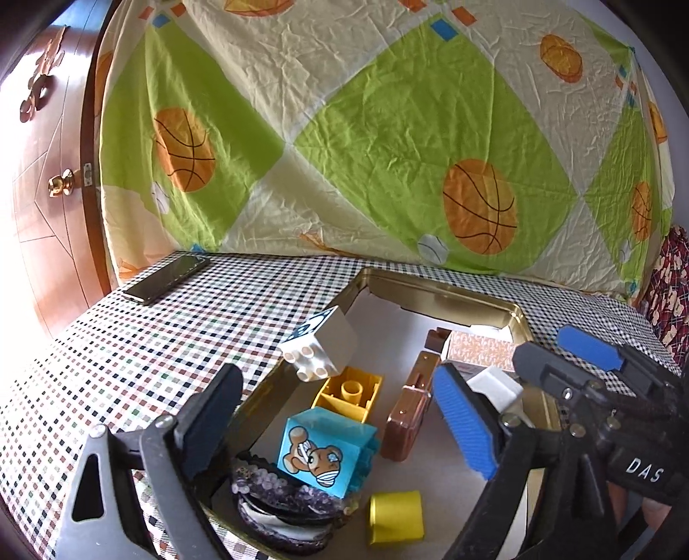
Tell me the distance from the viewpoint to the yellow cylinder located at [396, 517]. The yellow cylinder located at [396, 517] appears at a camera distance of 9.0 cm.
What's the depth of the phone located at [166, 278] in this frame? From the lens, the phone located at [166, 278] is about 35.3 cm away.
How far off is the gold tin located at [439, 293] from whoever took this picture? Along the camera's viewing axis, the gold tin located at [439, 293] is 28.8 cm out.
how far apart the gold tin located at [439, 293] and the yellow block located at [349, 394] A string stretched from the gold tin located at [439, 293] to the yellow block located at [349, 394] would measure 18.9 cm.
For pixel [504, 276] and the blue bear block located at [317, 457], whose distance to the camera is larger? Depth comparison of pixel [504, 276] and the blue bear block located at [317, 457]: the farther is pixel [504, 276].
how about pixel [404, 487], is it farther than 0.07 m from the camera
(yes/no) yes
